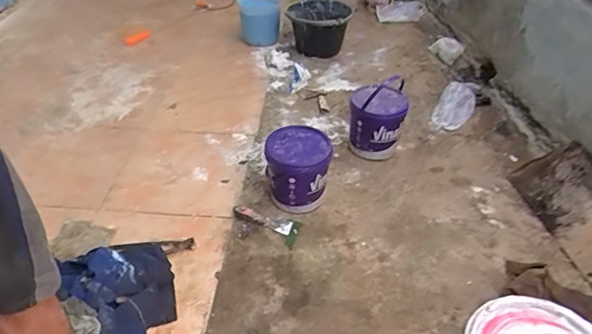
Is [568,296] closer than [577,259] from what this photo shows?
Yes

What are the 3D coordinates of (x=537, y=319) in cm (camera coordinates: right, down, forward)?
(54.9, 34.7, 104.0)

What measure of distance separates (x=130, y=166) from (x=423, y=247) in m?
0.951

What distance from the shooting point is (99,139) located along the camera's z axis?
1612mm

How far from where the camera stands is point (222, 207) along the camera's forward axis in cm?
134.9

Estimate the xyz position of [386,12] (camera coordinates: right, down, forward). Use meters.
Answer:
(0.506, -0.857, 2.543)

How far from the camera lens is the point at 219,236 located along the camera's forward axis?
1257mm

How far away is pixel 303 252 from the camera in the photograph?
3.984 ft

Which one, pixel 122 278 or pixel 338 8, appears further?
pixel 338 8

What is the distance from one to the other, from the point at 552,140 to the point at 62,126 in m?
1.667

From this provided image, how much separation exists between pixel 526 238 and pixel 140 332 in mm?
1027

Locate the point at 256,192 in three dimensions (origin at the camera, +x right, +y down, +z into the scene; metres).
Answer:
(-0.119, 0.077, 1.391)

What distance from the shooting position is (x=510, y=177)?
144.8 centimetres

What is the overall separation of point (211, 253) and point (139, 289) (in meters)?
0.209

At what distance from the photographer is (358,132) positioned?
4.866ft

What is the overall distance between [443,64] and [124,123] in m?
1.431

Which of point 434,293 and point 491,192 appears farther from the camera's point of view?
point 491,192

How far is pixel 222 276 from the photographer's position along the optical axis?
1158mm

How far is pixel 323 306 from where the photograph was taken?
3.629 ft

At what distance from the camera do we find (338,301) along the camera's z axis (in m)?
1.116

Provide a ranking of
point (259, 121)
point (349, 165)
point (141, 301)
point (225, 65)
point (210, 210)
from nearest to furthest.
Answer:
point (141, 301) < point (210, 210) < point (349, 165) < point (259, 121) < point (225, 65)

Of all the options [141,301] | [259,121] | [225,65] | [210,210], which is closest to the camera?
[141,301]

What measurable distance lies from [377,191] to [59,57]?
1613 millimetres
